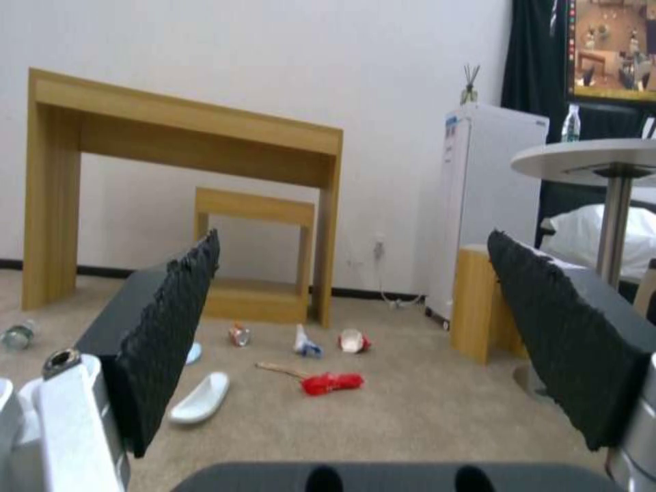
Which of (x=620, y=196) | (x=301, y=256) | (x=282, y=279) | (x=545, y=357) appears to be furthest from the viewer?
(x=282, y=279)

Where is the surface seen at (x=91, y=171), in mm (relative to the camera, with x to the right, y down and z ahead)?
(-1445, -342, 1986)

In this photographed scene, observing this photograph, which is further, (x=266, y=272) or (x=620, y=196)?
(x=266, y=272)

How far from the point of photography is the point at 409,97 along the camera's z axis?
240.6 cm

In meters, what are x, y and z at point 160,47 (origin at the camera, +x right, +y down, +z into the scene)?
(-1.054, -0.934, 2.039)

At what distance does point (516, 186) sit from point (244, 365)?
1.71m

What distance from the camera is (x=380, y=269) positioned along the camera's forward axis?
7.959ft

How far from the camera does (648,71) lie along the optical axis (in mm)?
1036

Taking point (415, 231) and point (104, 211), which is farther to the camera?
point (415, 231)

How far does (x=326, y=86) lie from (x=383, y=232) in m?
0.88

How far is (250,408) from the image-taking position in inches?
37.98

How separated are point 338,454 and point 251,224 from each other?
1552 millimetres

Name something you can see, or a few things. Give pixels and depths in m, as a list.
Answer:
- white cabinet [481, 206]: 1.911 m
- round table [602, 160]: 1.143 m

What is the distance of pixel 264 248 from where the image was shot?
222.4cm

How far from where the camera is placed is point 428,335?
183.7 cm

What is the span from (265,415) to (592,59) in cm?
133.6

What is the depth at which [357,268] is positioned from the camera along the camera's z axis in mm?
2388

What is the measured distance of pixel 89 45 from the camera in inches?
77.10
